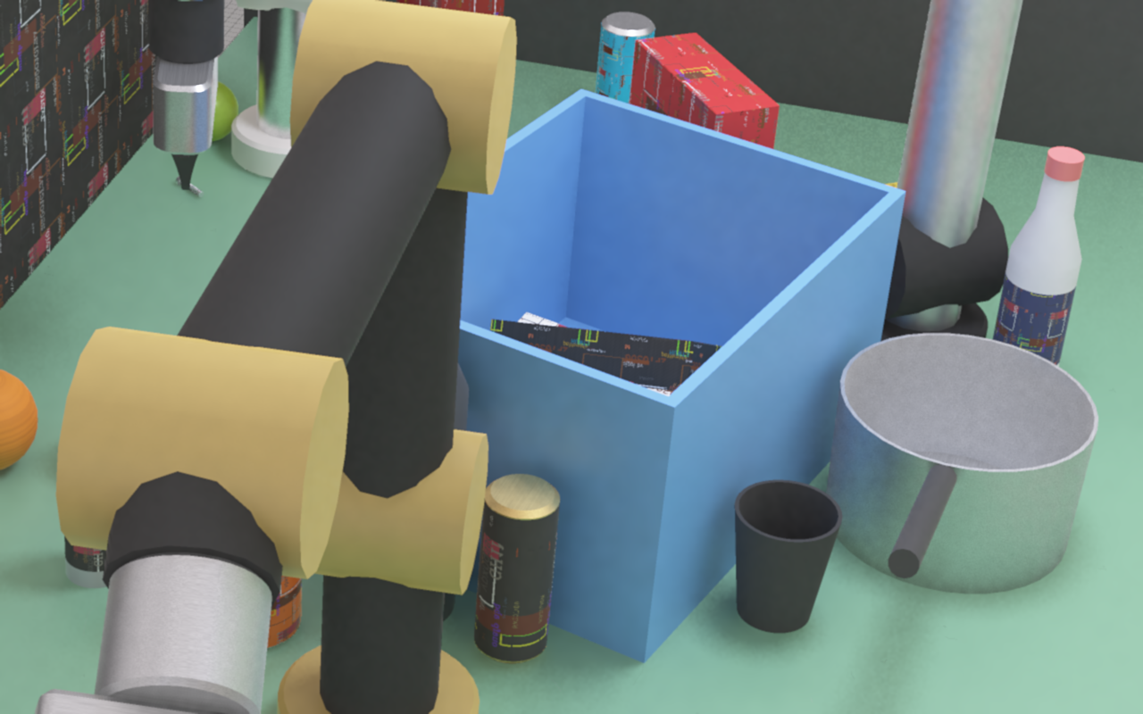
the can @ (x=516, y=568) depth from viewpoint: 1.70 metres.
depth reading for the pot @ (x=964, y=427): 2.01 metres.
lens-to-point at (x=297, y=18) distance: 2.29 metres.
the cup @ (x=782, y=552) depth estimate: 1.75 metres.
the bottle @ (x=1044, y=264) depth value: 2.03 metres.
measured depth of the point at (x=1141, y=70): 2.49 metres.
